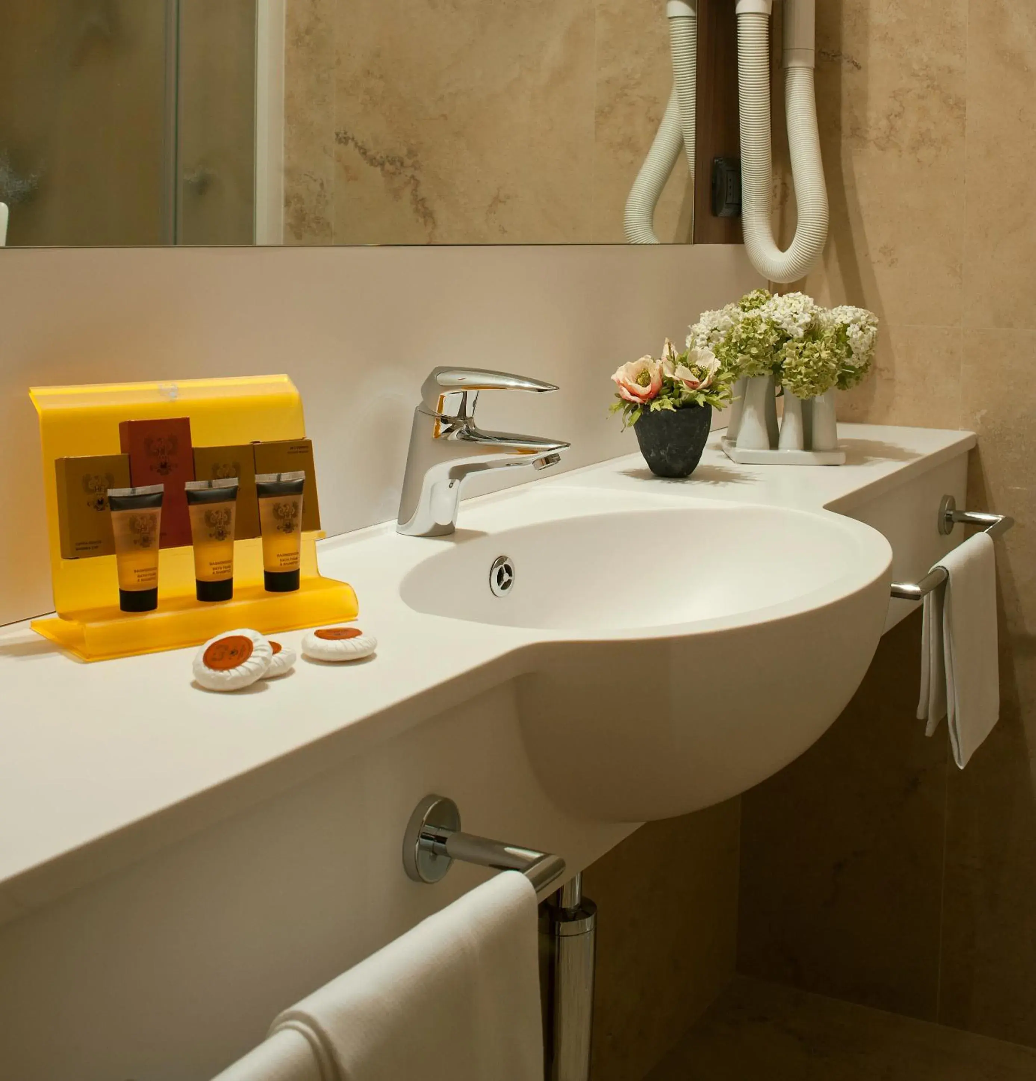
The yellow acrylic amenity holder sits one hundred fifty-eight centimetres from the camera.
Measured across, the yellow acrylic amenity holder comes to twenty-two centimetres.
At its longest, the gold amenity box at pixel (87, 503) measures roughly eight centimetres.
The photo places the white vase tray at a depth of two hundred twenty-eight centimetres.
